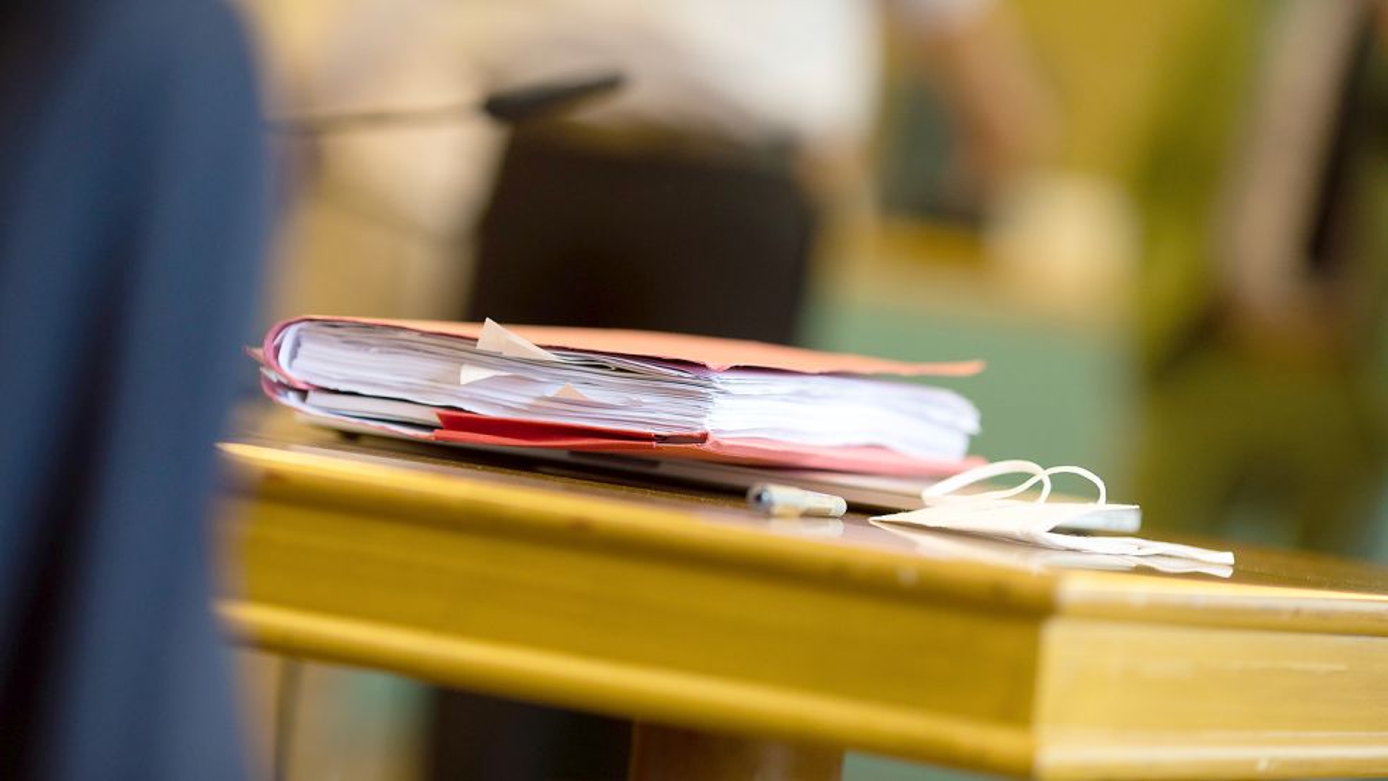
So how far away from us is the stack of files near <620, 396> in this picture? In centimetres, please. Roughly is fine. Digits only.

114

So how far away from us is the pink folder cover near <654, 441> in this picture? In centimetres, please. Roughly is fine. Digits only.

114

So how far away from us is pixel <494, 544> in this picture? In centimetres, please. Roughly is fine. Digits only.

101

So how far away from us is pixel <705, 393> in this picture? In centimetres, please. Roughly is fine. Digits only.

113

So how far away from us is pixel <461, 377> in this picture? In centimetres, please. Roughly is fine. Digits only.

116

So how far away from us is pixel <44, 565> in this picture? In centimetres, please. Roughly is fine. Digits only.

84

